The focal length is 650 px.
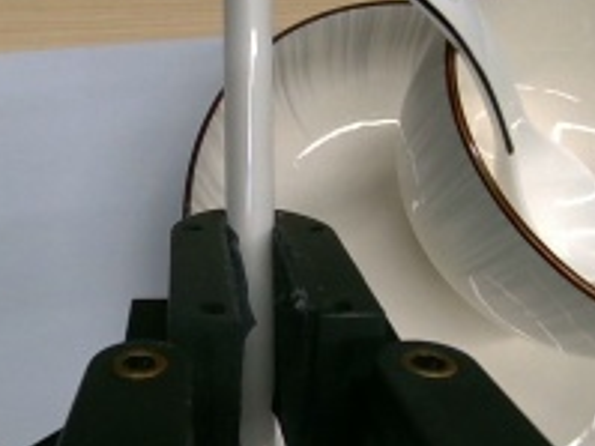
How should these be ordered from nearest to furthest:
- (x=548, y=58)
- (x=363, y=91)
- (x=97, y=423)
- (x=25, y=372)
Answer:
(x=97, y=423), (x=25, y=372), (x=548, y=58), (x=363, y=91)

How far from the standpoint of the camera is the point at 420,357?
76 millimetres

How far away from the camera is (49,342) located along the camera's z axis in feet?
0.571

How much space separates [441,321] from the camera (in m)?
0.213

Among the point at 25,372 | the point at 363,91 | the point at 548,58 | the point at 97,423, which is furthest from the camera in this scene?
the point at 363,91

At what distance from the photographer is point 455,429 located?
63mm

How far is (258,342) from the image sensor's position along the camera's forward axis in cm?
9.5

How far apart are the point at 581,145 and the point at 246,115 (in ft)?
0.502

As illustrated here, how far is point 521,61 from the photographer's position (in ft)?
0.680

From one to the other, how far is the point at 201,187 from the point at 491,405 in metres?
0.124

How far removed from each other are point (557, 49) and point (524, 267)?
0.085 m

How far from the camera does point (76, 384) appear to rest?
17.2cm

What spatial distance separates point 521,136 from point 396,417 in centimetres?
15.4

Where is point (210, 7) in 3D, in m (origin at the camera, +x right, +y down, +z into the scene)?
(-0.036, -0.087, 0.268)

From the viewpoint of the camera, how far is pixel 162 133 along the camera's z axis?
0.703 feet

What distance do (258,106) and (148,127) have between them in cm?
12.3

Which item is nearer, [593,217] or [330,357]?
[330,357]

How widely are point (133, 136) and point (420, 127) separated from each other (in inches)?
3.61

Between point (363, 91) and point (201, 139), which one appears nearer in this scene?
point (201, 139)

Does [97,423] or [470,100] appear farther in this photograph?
[470,100]

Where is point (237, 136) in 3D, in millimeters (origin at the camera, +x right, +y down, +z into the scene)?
(-9, -13, 100)

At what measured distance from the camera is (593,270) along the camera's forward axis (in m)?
0.217

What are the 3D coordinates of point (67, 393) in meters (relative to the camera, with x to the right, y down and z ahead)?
(-0.064, 0.047, 0.170)
